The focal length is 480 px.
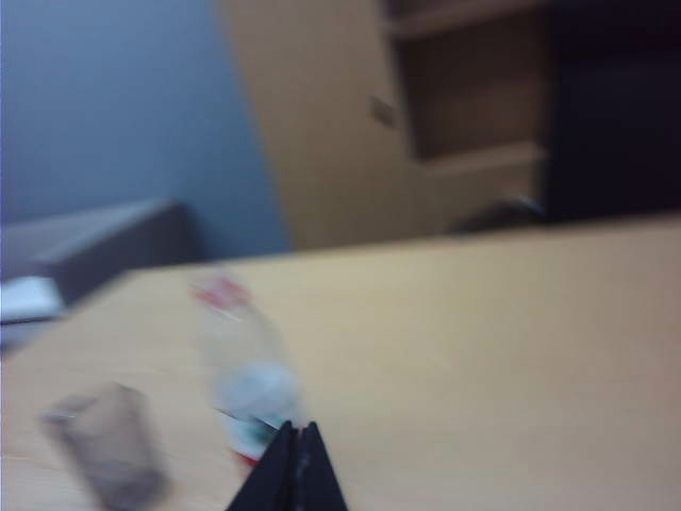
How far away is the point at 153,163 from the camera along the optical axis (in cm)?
236.9

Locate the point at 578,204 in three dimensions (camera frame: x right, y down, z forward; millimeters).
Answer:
(564, -119, 1184)

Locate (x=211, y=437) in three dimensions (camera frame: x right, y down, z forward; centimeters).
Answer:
(-15.2, 20.5, 54.5)

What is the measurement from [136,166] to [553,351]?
2.30 metres

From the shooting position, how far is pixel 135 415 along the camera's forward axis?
48.2 centimetres

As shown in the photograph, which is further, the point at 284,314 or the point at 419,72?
the point at 419,72

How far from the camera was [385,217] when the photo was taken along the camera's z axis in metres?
1.78

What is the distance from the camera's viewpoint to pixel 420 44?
1644mm

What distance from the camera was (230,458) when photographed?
0.51 m

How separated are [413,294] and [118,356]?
1.607 feet

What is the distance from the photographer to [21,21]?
219.1cm

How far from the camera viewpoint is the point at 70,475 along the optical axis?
0.53 meters

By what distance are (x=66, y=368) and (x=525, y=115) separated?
1508mm

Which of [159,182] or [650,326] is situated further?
[159,182]

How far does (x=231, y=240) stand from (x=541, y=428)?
2174 mm

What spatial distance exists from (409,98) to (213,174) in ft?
3.52

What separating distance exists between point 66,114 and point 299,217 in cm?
135.2

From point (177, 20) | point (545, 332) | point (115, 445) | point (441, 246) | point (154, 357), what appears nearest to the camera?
point (115, 445)

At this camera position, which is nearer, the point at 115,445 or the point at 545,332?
the point at 115,445

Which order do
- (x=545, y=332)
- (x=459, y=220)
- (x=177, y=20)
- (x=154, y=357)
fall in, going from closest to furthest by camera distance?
(x=545, y=332), (x=154, y=357), (x=459, y=220), (x=177, y=20)

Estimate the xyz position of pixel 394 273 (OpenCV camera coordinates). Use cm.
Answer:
(8.6, 3.5, 87.4)

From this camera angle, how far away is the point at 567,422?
1.490ft

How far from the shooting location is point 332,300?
2.677ft
